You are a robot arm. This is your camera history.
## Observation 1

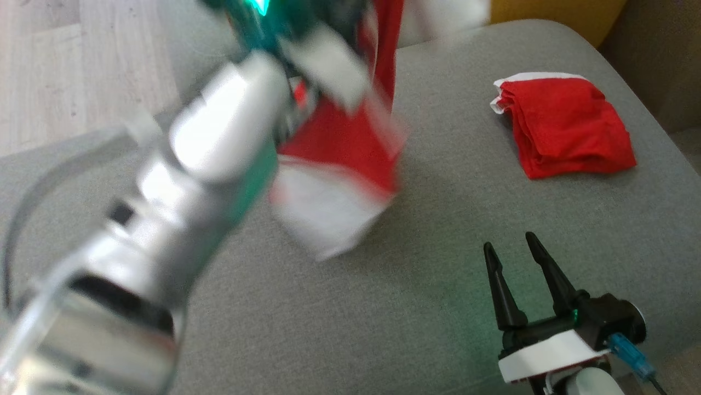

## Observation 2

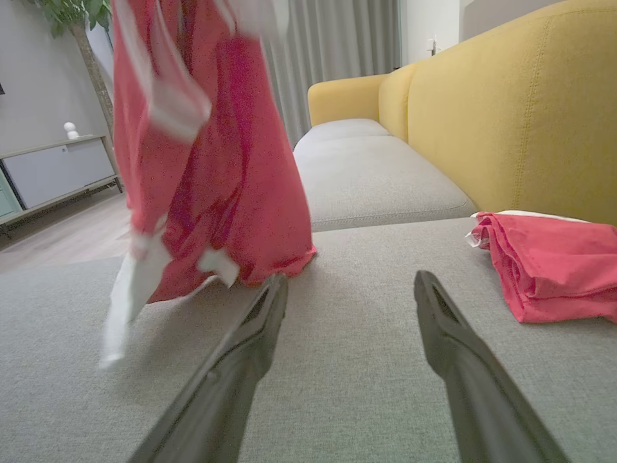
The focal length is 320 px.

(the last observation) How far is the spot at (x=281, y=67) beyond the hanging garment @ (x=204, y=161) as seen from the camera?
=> Looks like 319 cm.
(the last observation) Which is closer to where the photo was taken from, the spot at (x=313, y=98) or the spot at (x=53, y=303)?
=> The spot at (x=53, y=303) is in front.
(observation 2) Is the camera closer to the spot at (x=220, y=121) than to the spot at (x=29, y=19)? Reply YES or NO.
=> YES.
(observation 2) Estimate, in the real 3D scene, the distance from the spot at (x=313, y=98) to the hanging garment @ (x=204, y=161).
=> ~270 cm
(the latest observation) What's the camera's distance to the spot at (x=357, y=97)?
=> Around 264 cm.
